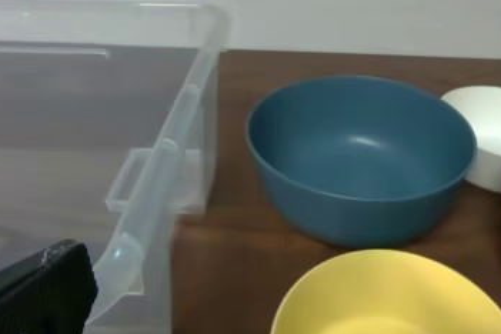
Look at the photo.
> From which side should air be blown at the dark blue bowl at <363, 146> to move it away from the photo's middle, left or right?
left
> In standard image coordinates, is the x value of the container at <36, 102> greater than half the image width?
no
